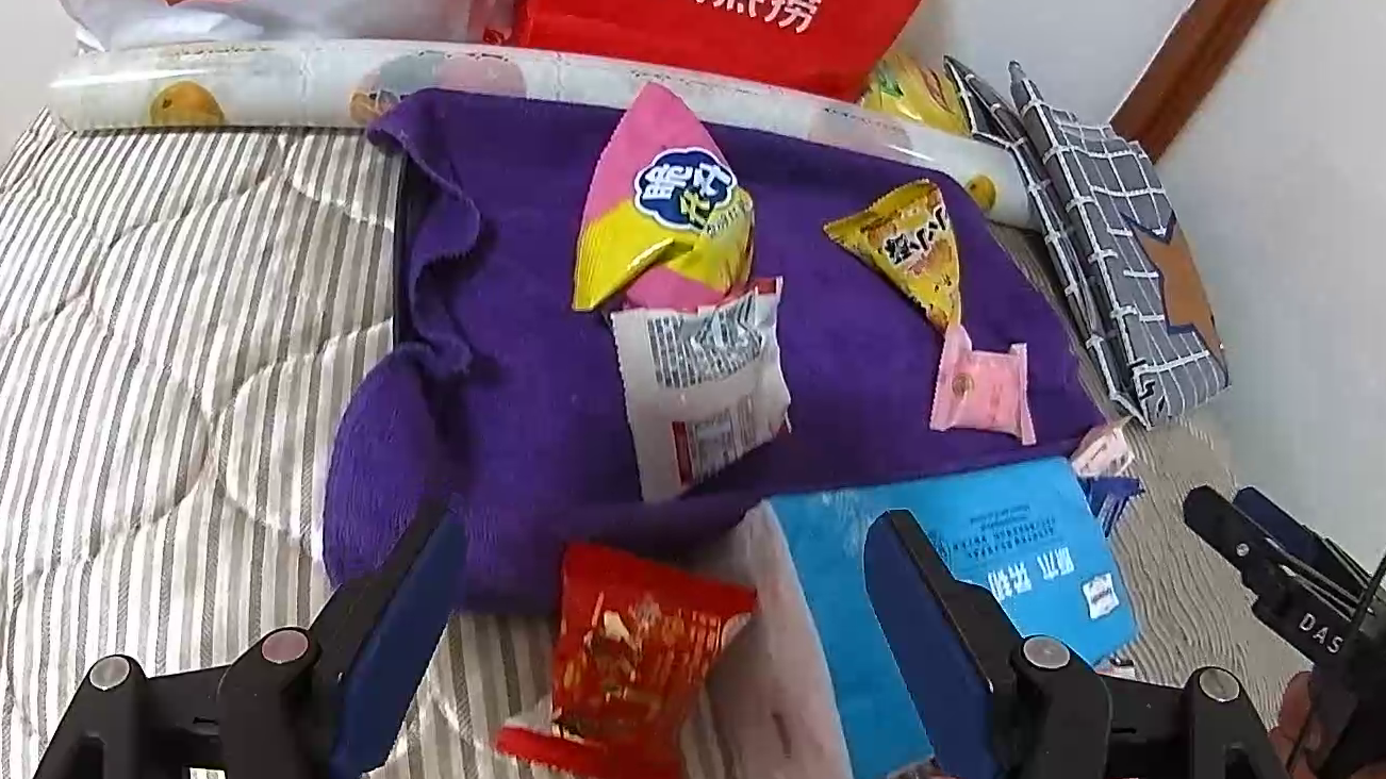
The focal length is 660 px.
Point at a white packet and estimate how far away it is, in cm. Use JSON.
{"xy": [707, 388], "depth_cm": 21.9}
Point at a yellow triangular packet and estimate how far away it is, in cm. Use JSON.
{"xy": [909, 250], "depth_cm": 32.4}
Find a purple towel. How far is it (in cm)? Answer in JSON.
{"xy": [537, 367], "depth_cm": 24.3}
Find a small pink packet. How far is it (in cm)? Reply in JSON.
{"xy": [978, 383], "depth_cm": 29.4}
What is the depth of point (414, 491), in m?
0.164
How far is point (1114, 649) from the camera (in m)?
0.183
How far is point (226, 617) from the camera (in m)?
0.152
